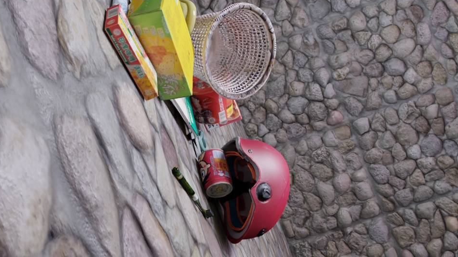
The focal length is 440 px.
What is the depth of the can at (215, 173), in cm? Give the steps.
Endpoints: (207, 149), (221, 197)
Real size ≈ 11.3 cm
Size in the image = √((221 − 207)² + (197 − 149)²) = 50 px
Distance from the camera = focal length × real size / size in the image = 440 × 11.3 / 50 = 99.4 cm
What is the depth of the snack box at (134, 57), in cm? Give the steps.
Endpoints: (107, 8), (154, 97)
Real size ≈ 17.3 cm
Size in the image = √((154 − 107)² + (97 − 8)²) = 101 px
Distance from the camera = focal length × real size / size in the image = 440 × 17.3 / 101 = 75.4 cm
